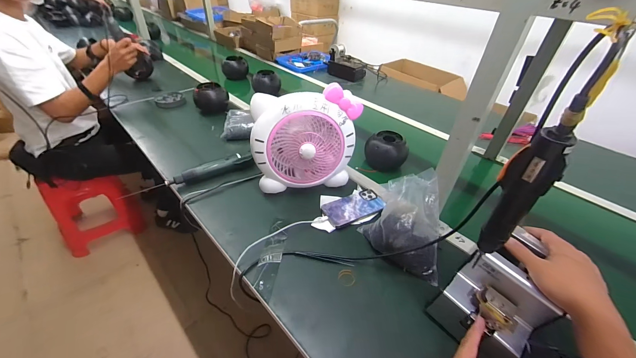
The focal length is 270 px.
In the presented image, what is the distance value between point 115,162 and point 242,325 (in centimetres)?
92.6

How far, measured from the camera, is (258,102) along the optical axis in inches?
23.86

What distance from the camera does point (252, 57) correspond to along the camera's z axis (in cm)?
170.2

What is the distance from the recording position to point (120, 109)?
1.058 metres

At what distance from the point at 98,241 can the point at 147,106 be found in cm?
85.4

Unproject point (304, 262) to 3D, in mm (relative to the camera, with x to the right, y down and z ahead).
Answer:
(-28, 177, 573)

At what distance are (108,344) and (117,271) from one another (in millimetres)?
389

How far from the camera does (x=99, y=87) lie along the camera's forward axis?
1.078 metres

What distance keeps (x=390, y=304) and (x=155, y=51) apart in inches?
69.31

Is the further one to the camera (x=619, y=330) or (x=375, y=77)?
(x=375, y=77)

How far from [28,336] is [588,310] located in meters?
1.755

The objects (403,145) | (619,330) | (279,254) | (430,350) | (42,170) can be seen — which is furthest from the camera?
(42,170)

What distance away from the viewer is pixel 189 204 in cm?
69.2

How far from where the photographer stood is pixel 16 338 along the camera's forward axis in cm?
108.9

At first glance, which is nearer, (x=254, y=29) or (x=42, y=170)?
(x=42, y=170)

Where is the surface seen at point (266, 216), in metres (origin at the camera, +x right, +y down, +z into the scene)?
(-0.141, 0.101, 0.733)

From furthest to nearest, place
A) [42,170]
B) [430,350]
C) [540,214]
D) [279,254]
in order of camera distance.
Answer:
[42,170]
[540,214]
[279,254]
[430,350]

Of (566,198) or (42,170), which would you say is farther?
(42,170)

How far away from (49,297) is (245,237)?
122.3cm

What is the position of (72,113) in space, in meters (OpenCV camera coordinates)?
(-0.937, -0.250, 1.029)

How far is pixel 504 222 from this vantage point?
339mm

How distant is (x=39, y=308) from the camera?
1.191 meters

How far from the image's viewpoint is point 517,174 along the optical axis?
30.1 cm
